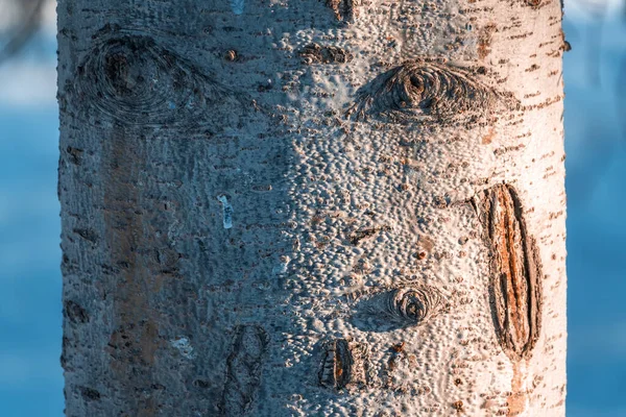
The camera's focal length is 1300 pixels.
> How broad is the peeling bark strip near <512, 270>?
roughly 0.03 m
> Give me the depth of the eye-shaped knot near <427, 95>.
roughly 0.72 m
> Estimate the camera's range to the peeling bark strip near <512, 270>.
roughly 0.75 m
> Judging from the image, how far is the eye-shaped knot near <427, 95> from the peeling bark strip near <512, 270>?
roughly 0.12 m
